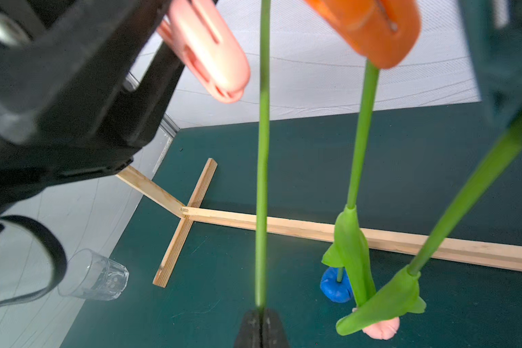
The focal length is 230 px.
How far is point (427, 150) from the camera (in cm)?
36.3
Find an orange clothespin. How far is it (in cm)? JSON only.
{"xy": [197, 35], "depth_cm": 7.2}
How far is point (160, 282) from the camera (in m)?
0.433
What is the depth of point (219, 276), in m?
0.405
